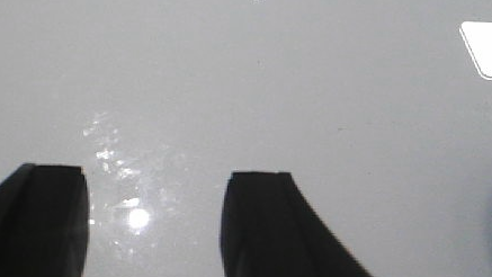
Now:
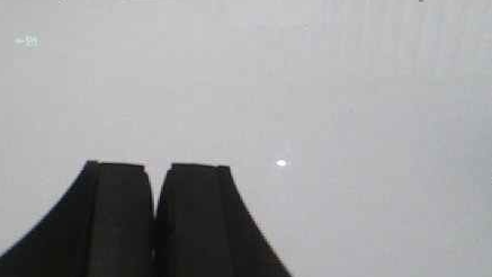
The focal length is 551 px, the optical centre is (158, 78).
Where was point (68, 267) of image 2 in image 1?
on the gripper
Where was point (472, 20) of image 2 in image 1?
out of view
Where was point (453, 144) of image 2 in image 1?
[439, 191]
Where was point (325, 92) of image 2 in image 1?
[316, 96]
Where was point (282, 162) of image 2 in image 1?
hidden
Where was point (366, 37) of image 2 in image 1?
[369, 8]
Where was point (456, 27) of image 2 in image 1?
[468, 1]
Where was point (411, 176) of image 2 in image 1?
[390, 235]
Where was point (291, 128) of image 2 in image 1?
[274, 150]
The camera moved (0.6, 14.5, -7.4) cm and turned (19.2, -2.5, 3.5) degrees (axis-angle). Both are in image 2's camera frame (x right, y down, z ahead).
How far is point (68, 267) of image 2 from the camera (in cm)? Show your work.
Same point in image 1: it moves with the camera, so can't triangulate
Estimated depth ≈ 7.8 cm
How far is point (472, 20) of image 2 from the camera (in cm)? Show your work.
Same point in image 1: out of view, so can't triangulate
Estimated depth ≈ 62.6 cm
